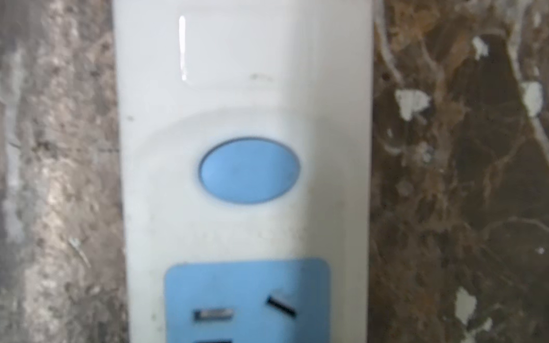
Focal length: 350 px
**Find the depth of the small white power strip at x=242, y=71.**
0.065 m

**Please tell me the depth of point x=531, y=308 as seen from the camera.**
0.121 m

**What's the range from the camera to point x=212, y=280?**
0.067 m

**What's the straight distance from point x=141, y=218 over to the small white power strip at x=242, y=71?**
0.032 m

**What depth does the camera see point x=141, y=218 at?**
0.065 m

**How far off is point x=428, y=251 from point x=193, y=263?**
0.077 m

